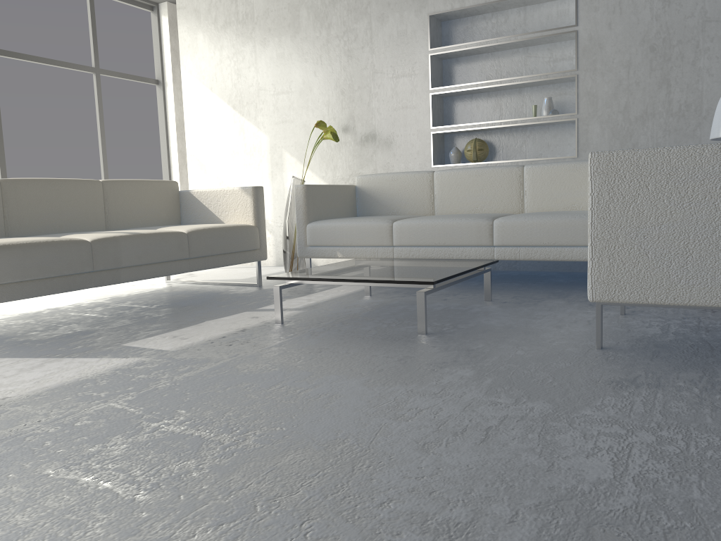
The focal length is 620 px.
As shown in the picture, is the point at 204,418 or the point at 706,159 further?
the point at 706,159

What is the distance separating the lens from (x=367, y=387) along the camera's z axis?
63.4 inches

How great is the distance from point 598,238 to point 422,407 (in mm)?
775

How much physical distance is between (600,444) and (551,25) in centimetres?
338

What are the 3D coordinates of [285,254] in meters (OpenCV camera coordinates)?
(-0.51, -0.11, 4.22)

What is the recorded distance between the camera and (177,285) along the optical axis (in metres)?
3.91

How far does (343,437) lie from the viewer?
1.27 meters

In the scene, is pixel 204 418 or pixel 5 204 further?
pixel 5 204

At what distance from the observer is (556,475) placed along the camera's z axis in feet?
3.50

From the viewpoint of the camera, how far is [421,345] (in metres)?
2.05

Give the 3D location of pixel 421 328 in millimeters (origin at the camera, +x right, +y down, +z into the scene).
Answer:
(216, 206, 2216)

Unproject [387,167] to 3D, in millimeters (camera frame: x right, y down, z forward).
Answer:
(188, -716, 4335)

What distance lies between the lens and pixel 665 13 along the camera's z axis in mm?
3414

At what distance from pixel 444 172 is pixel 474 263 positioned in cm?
129

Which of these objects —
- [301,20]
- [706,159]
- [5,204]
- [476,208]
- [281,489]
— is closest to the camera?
[281,489]

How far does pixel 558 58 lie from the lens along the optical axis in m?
3.91

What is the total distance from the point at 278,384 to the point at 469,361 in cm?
56

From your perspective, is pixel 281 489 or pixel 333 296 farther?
pixel 333 296

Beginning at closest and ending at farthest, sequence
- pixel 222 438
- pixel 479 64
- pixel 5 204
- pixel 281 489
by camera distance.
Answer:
1. pixel 281 489
2. pixel 222 438
3. pixel 5 204
4. pixel 479 64

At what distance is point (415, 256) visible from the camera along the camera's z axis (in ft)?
11.2

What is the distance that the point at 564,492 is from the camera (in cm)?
100

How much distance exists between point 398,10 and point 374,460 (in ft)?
12.0

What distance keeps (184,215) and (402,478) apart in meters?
3.16
